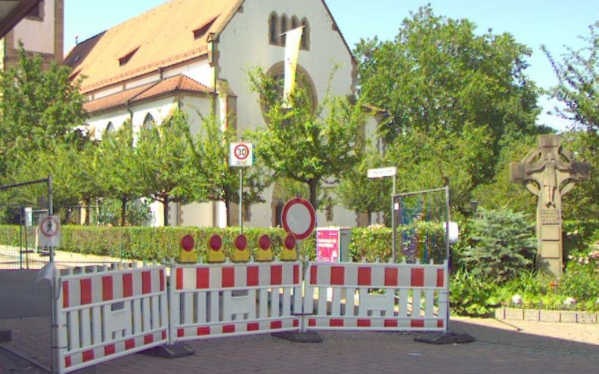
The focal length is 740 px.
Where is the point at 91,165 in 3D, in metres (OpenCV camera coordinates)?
(-7.94, -0.81, 27.58)

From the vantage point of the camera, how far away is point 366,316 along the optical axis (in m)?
10.7

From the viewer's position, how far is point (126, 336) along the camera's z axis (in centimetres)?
804

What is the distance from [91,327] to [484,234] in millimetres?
9442

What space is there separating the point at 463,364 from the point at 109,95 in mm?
45802

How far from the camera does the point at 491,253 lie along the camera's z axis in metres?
14.8

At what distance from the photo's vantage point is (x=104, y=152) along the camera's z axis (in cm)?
2884

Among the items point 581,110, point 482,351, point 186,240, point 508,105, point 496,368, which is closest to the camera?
point 496,368

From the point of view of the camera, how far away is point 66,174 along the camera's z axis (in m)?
33.0

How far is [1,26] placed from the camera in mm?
6355

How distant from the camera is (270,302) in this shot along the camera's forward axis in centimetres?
1498

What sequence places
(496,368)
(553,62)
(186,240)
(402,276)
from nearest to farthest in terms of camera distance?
(496,368) < (402,276) < (553,62) < (186,240)

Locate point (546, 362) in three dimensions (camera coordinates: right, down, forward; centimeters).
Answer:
(265, 188, 890)

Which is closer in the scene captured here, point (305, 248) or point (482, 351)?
point (482, 351)

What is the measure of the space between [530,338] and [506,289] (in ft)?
9.29

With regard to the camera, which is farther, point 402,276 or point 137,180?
point 137,180

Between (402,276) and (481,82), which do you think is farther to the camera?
(481,82)

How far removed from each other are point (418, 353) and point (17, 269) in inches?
627

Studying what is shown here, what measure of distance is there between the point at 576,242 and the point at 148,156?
11.2 meters

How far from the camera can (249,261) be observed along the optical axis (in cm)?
980

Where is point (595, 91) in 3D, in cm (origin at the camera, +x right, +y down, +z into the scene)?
(493, -156, 1411)

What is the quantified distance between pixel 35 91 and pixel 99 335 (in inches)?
1517

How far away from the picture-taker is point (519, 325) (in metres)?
11.8
